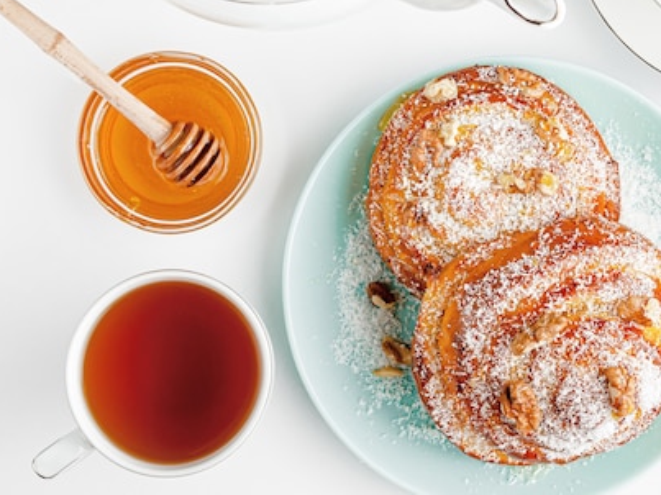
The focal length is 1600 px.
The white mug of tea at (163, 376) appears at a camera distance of 72.0cm.
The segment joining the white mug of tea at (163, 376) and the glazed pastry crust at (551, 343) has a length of 18.1cm.
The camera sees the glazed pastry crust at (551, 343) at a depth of 66.6cm.
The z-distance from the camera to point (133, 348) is 71.5cm.
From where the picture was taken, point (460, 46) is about 73.8cm away.
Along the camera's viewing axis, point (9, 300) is 73.3cm out.
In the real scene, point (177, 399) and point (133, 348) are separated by 3.0cm, point to point.
